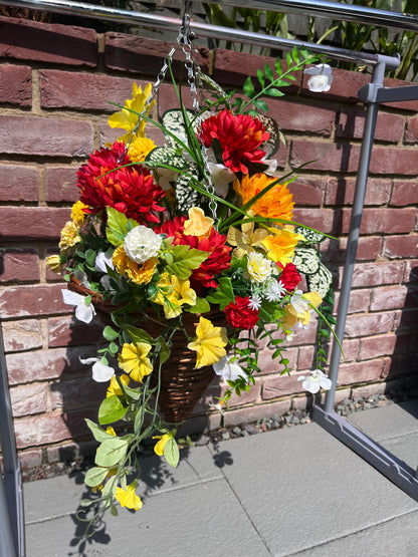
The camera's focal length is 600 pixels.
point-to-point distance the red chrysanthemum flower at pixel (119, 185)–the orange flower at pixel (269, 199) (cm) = 20.5
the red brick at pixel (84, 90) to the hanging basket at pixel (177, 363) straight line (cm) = 52.6
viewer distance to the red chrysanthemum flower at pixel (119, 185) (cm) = 76.3
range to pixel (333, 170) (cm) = 129.8
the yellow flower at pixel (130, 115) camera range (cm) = 89.4
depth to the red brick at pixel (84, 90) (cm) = 105.4
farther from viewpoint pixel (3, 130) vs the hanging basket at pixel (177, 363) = pixel (3, 130)
